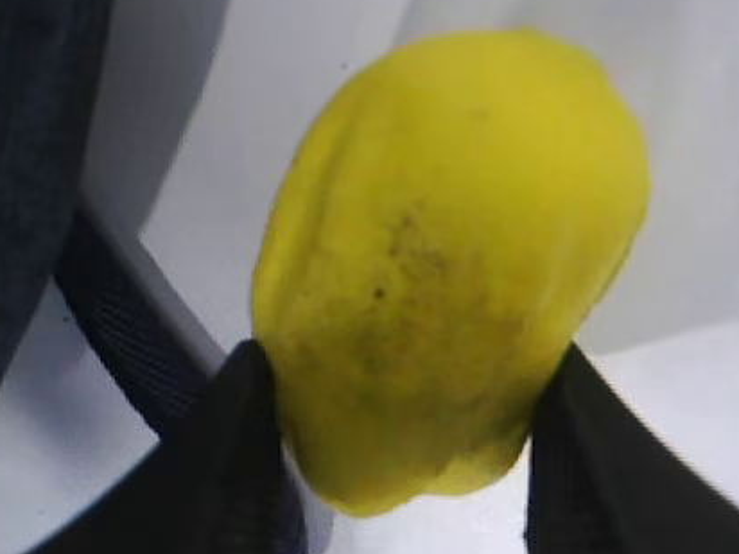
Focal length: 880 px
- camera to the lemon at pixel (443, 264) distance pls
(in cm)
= 10.2
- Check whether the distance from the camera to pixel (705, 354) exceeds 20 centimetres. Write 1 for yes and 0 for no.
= 0
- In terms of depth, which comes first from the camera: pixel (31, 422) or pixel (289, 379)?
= pixel (289, 379)
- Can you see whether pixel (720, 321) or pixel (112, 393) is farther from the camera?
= pixel (112, 393)
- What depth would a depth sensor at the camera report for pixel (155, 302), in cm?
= 16.9
